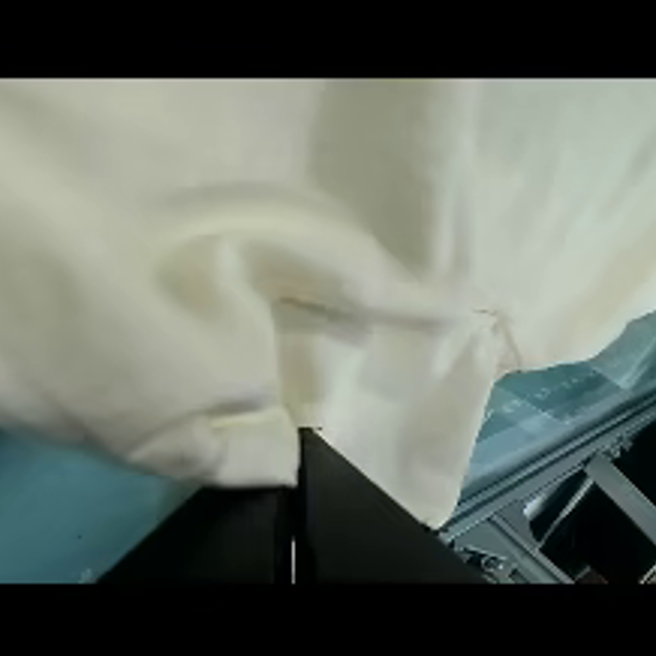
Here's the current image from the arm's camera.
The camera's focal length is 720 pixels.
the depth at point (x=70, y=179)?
11.9 centimetres.
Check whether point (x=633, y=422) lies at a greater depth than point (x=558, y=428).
Yes.
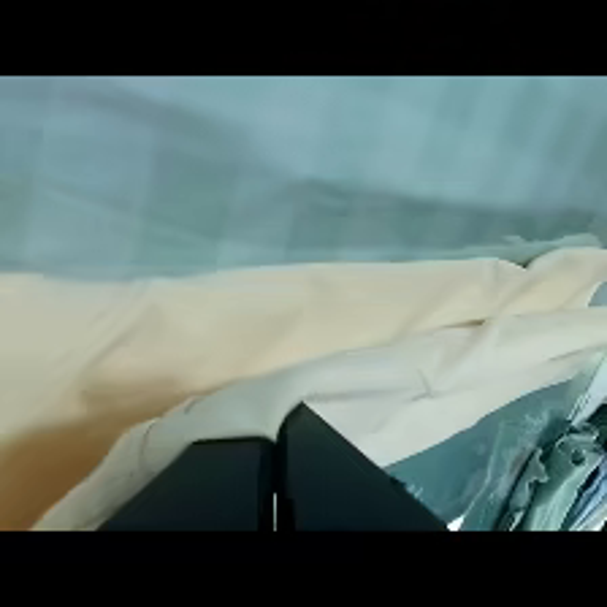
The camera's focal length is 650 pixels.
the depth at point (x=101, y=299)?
22.7 centimetres.
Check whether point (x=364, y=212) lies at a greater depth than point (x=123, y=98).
Yes.
